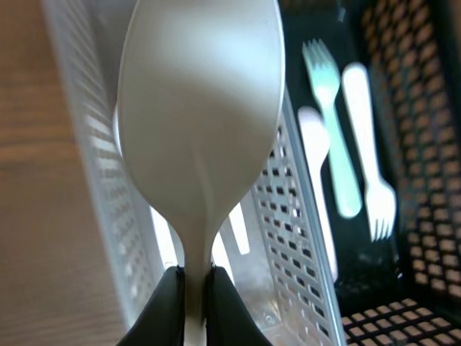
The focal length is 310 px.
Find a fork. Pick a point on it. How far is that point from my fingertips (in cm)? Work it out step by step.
Where the fingertips would meet: pixel (188, 284), depth: about 9.5 cm
Fork: pixel (325, 76), depth: about 27.5 cm
Forward = object depth - fingertip depth = 27.5 - 9.5 = 18.0 cm
Right of the fingertips: about 11.9 cm
Down from the fingertips: about -12.0 cm
Straight-line distance = sqrt(forward^2 + right^2 + down^2) = sqrt(18.0^2 + 11.9^2 + (-12.0)^2) = 24.7 cm
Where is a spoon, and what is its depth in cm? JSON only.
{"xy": [316, 138], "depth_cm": 27.5}
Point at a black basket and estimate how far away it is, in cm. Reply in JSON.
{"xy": [416, 294], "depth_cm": 27.4}
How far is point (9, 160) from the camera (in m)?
0.258
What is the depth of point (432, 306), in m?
0.258
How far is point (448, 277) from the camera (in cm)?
24.2
